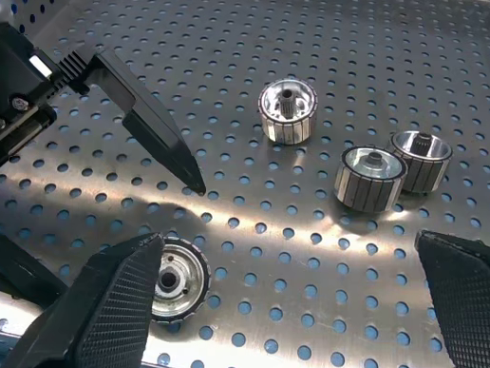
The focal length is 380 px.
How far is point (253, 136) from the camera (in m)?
0.251
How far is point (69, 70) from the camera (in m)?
0.158
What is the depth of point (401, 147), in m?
0.218
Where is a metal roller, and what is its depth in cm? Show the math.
Position in the image: (370, 175)
Opposite edges: (338, 171), (400, 188)
Span in the image = √((400 − 338)² + (188 − 171)²) = 64 px
Physical span ≈ 3.4 cm
Depth = focal length × physical span / span in the image = 380 × 3.4 / 64 = 20.2 cm
